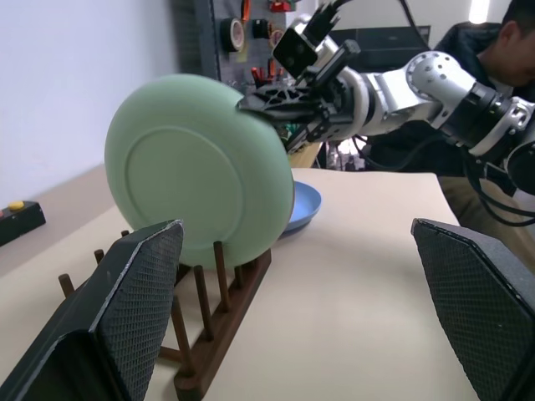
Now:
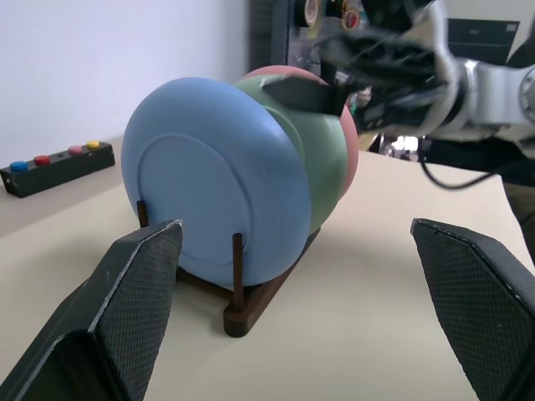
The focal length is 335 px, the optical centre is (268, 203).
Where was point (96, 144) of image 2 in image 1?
[20, 205]
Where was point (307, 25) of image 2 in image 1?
[235, 50]
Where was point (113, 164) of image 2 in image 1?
[43, 222]
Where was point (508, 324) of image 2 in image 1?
on the gripper
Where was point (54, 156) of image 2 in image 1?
out of view
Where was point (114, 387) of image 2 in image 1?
on the gripper
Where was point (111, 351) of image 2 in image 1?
on the gripper
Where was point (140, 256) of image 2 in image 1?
on the gripper
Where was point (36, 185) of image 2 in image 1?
out of view
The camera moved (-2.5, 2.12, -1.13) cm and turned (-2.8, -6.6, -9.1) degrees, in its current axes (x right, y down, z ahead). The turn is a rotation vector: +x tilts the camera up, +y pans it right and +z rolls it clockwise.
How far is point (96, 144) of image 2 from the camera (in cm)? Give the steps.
In image 1: (20, 205)
Lens distortion: small
Corrected for the turn = (20, 205) rotated by (2.8, 6.6, 9.1) degrees = (78, 155)
Disparity in x = 78 - 96 = -18 px
Pixels from centre = 78 - 268 = -190 px
Depth = (focal length · move right - pixels from centre · move ahead) / disparity = (335 · (-2.5) - (-190) · (-1.13)) / (-18) = (-837.5 - 214.7) / (-18) = -1052.2 / (-18) = 58.5 cm
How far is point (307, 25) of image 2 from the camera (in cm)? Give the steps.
In image 1: (235, 50)
Lens distortion: small
Corrected for the turn = (235, 50) rotated by (2.8, 6.6, 9.1) degrees = (300, 30)
Disparity in x = 300 - 307 = -7 px, too small to triangulate
Estimated depth ≈ 105.3 cm
